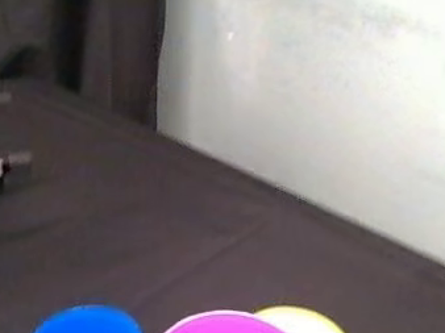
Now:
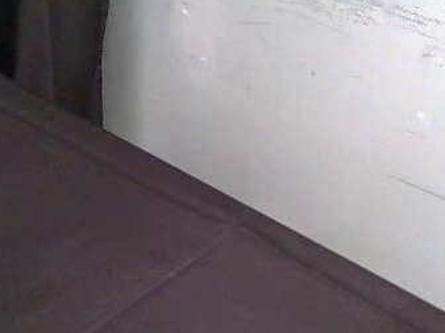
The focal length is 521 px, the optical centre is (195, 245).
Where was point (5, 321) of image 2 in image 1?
[101, 273]
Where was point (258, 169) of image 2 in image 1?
[296, 173]
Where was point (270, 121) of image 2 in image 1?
[307, 129]
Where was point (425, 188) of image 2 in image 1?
out of view
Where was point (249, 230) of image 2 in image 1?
[294, 210]
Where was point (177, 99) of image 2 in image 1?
[222, 113]
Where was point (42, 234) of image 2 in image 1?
[123, 212]
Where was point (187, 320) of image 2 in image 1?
[246, 274]
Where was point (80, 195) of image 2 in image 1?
[150, 184]
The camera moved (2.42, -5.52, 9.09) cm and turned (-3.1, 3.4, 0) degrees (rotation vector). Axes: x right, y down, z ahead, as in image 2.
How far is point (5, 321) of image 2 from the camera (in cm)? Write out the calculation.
Match in image 1: (101, 273)
Lens distortion: small
With the camera's turn undone = (101, 273) rotated by (3.1, -3.4, 0) degrees = (69, 245)
Disparity in y = 245 − 321 = -76 px
Pixels from centre = 245 − 245 = 0 px
Depth = (focal length × move down − pixels from centre × move ahead) ÷ disparity = (521 × (-5.52) − 0 × 9.09) ÷ (-76) = (-2875.92 − 0) ÷ (-76) = -2875.92 ÷ (-76) = 37.8 cm
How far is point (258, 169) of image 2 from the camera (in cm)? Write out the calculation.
Match in image 1: (296, 173)
Lens distortion: small
With the camera's turn undone = (296, 173) rotated by (3.1, -3.4, 0) degrees = (265, 145)
Disparity in y = 145 − 169 = -24 px
Pixels from centre = 145 − 245 = -100 px
Depth = (focal length × move down − pixels from centre × move ahead) ÷ disparity = (521 × (-5.52) − (-100) × 9.09) ÷ (-24) = (-2875.92 − (-909)) ÷ (-24) = -1966.92 ÷ (-24) = 82.0 cm
